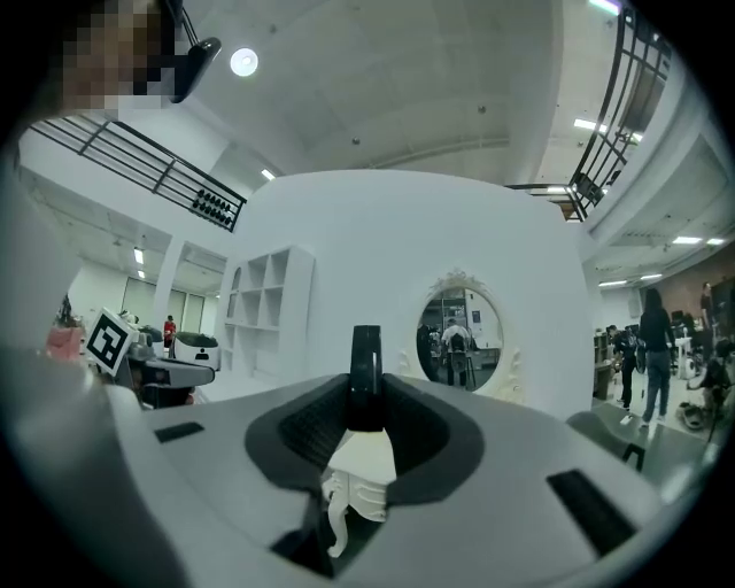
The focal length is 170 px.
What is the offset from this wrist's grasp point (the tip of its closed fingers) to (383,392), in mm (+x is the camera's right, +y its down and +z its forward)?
(17, 9, -9)

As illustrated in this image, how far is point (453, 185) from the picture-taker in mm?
1064

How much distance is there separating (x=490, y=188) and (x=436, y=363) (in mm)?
1197

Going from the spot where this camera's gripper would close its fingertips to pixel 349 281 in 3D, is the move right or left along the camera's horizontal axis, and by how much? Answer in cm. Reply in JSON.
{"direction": "left", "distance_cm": 11.1}

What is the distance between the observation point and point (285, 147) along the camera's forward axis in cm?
348.4

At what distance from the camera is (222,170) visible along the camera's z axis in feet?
9.523

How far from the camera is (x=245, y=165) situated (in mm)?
3301

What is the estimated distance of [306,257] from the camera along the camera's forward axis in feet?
4.481

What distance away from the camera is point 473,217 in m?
0.951

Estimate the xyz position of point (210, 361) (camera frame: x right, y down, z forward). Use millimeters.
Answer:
(-1803, 815, 1529)

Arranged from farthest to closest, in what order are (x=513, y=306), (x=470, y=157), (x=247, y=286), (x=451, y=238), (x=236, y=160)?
(x=470, y=157) > (x=236, y=160) > (x=247, y=286) > (x=451, y=238) > (x=513, y=306)

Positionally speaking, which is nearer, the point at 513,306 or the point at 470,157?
the point at 513,306

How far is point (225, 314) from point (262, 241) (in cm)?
97.8

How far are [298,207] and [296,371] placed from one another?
5.570 ft

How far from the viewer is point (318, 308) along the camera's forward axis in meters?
1.306

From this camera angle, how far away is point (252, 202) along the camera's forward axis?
8.406 feet

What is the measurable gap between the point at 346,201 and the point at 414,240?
2.580 ft

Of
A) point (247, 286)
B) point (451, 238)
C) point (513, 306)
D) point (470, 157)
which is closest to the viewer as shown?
point (513, 306)

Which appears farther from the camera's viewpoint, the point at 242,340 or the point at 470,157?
the point at 470,157

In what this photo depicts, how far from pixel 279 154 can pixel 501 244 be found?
503.4 centimetres

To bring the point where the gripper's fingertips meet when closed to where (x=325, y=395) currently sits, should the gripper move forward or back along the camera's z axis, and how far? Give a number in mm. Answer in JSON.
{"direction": "back", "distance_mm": 30}

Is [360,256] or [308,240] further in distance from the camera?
[308,240]

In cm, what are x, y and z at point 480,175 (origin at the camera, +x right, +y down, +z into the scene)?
(312.7, -317.2, 370.4)

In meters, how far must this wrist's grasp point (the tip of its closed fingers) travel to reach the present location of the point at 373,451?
0.755

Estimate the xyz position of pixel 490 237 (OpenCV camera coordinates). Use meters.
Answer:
(0.745, -0.322, 0.880)

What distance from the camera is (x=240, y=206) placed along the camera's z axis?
2.787m

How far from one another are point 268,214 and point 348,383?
2662 millimetres
